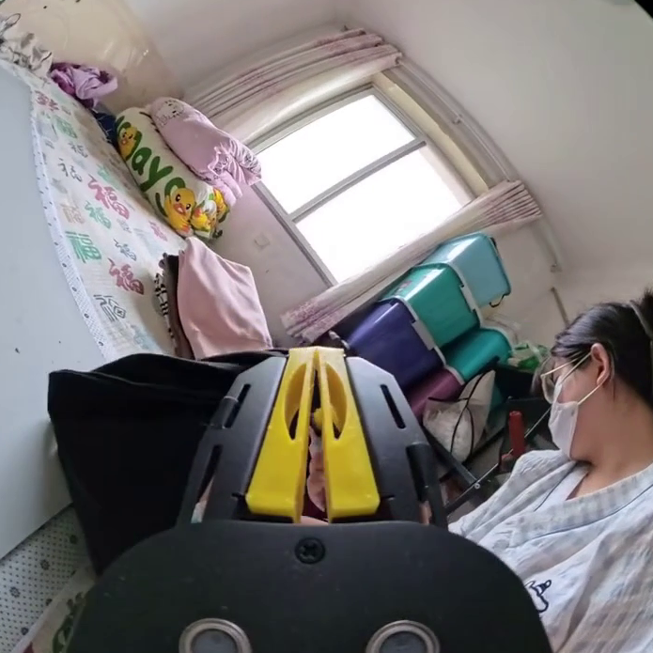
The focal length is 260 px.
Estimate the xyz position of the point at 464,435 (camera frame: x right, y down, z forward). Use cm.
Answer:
(58.3, 44.5, 96.3)

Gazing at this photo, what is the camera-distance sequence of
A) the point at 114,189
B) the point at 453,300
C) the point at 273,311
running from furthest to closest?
the point at 273,311 > the point at 453,300 > the point at 114,189

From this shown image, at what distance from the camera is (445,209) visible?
2137 millimetres

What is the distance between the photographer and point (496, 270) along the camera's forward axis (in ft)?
4.49

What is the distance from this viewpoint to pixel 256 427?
77 mm

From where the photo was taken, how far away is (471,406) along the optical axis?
3.475 ft

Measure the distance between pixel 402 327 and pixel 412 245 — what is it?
65.6 cm

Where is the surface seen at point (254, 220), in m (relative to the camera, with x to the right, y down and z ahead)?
(-0.526, -0.789, 1.830)

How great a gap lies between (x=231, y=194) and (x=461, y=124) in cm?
227.0

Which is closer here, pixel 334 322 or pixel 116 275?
pixel 116 275

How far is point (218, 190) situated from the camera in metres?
1.35

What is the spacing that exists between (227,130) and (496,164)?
2390mm

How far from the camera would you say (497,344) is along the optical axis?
1300mm

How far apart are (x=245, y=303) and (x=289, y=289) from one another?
101.2cm

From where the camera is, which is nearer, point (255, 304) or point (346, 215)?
point (255, 304)

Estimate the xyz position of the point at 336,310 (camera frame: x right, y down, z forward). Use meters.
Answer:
(0.067, -0.102, 1.692)

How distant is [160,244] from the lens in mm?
986

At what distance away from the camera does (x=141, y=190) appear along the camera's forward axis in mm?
1160

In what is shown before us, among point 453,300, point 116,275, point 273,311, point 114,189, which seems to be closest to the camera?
point 116,275

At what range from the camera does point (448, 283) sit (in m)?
1.34

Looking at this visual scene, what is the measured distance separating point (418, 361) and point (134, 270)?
1308 mm

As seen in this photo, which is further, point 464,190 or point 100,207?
point 464,190

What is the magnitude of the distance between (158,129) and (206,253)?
1.14 m
